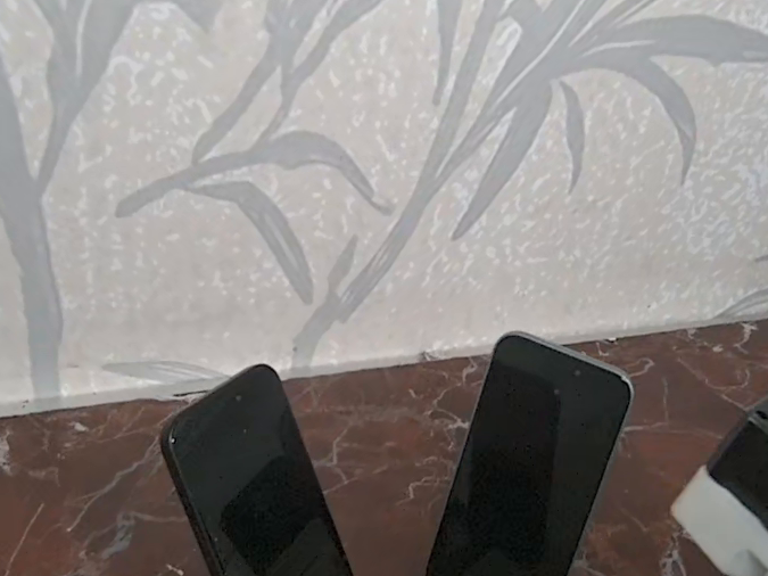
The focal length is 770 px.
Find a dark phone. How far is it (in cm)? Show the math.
Location: (553, 403)
Edges: (457, 466), (590, 510)
Apparent span = √((590 − 457)² + (510 − 466)²) = 140 px
True span ≈ 6.9 cm
Distance from the camera = focal length × true span / apparent span = 770 × 6.9 / 140 = 38.0 cm
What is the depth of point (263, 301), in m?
0.619
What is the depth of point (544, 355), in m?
0.382
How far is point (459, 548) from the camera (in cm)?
41.4
